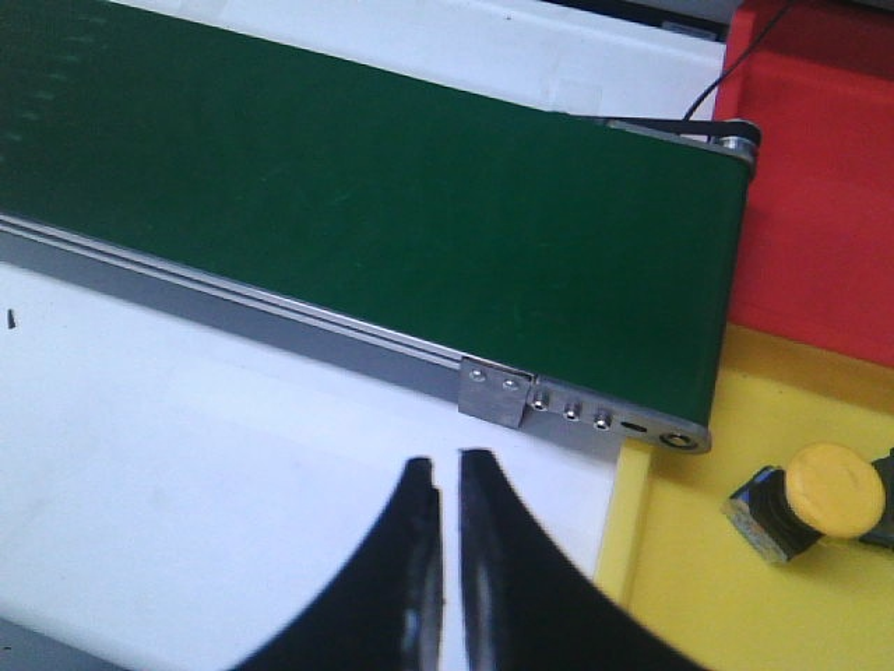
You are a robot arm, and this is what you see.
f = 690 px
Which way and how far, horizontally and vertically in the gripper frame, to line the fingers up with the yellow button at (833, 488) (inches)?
It's 6.0 inches right and 3.6 inches down in the gripper's frame.
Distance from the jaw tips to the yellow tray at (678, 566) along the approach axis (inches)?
6.9 inches more.
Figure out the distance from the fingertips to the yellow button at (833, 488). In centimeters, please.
The gap is 22.6 centimeters.
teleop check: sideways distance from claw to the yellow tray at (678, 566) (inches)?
Approximately 4.3 inches right.
